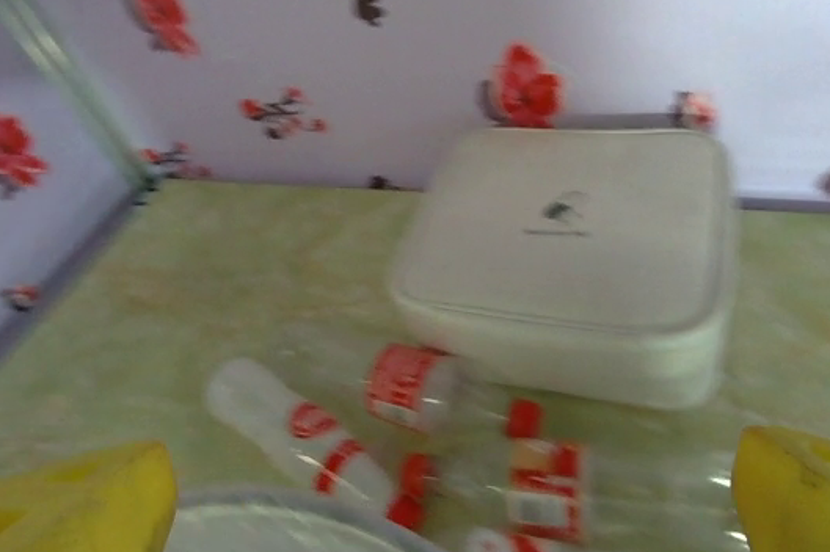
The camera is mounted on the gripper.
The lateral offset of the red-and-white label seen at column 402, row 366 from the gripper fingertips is 3.1 centimeters to the left.
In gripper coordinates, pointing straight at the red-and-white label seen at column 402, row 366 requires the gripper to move down.
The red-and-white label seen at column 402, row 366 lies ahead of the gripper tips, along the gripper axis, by 31.4 centimeters.
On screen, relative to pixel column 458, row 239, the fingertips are lower.
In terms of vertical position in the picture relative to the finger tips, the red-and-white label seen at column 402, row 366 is further up.
